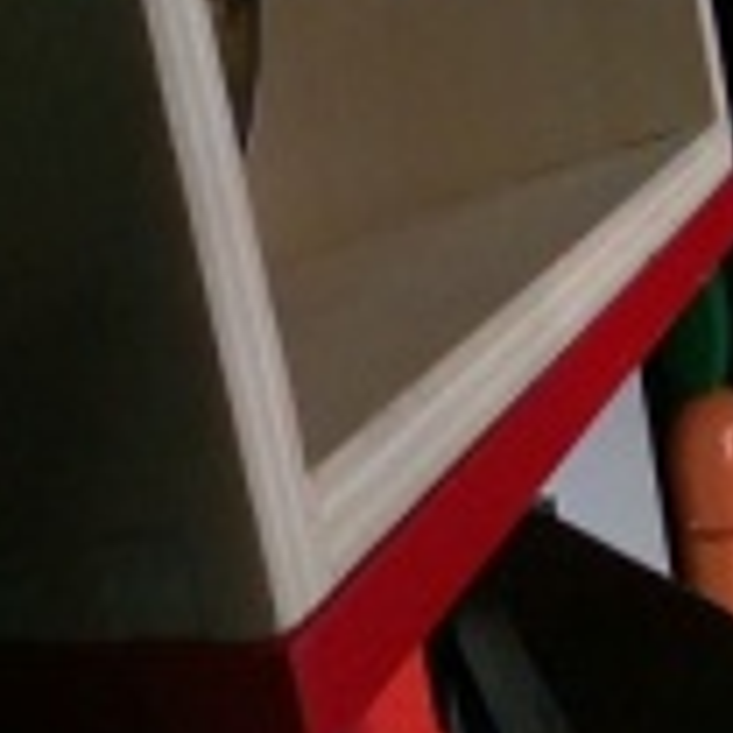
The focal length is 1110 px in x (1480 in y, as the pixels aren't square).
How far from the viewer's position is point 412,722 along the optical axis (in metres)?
0.229

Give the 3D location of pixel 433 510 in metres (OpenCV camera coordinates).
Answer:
(0.005, 0.008, 0.085)

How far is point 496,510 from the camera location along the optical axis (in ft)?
0.310

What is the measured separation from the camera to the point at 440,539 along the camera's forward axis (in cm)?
8.6

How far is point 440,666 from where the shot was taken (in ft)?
0.448

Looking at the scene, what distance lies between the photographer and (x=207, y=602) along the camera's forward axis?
7.2 centimetres

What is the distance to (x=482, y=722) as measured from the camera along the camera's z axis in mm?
122

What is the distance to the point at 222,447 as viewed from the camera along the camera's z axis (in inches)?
2.71

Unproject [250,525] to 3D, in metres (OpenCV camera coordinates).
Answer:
(-0.007, 0.007, 0.069)

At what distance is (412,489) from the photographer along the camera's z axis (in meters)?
0.085

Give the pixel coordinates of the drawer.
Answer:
(461, 158)
